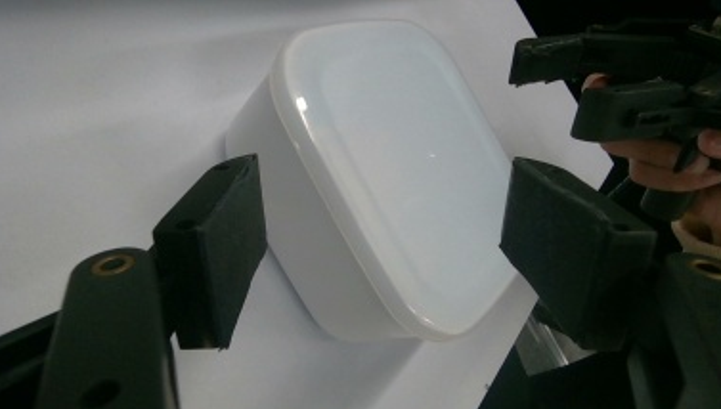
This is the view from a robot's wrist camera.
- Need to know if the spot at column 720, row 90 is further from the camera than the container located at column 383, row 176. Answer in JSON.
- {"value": true}
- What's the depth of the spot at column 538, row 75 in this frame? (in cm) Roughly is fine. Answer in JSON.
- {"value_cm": 23}
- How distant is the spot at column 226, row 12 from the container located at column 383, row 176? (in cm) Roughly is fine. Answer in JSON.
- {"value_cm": 13}
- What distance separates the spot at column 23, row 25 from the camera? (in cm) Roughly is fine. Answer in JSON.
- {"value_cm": 15}
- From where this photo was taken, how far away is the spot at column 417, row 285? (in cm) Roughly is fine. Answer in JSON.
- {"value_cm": 14}
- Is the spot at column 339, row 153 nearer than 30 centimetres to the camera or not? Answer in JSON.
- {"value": true}
